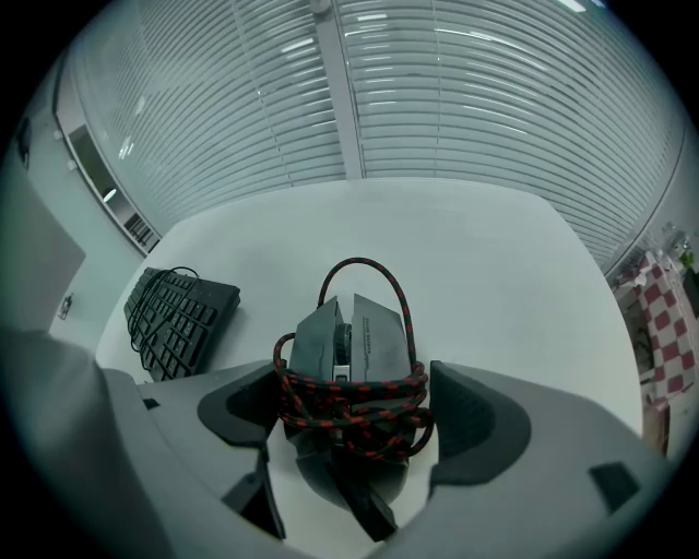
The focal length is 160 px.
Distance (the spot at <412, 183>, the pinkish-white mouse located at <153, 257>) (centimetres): No pinkish-white mouse visible
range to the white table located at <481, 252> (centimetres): 17.7
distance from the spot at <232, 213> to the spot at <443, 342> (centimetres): 48.4
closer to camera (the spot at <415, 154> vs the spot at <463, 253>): spot at <463, 253>
